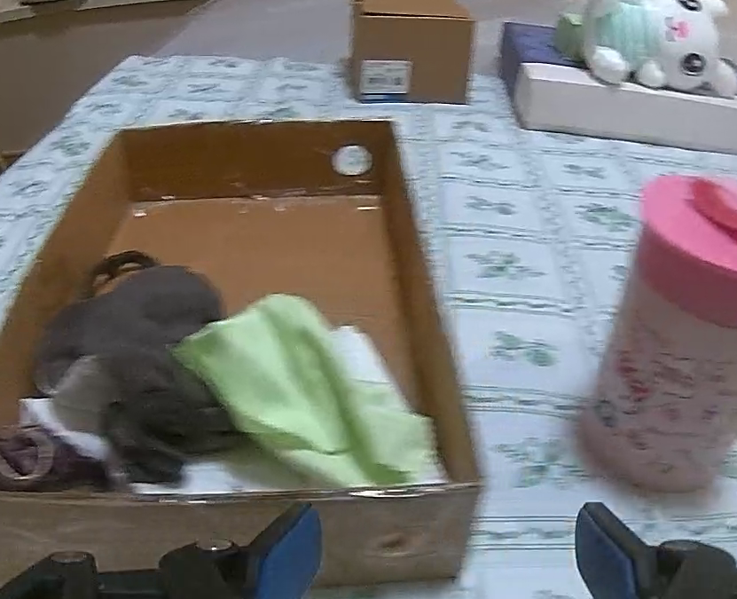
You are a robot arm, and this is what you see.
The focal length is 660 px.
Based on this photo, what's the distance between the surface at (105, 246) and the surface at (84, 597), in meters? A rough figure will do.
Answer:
0.40 meters
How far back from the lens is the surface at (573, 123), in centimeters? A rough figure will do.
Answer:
66 centimeters
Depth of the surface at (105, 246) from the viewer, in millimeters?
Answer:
444 millimeters
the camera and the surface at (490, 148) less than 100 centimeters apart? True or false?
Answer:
true
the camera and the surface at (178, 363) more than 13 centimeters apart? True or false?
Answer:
true
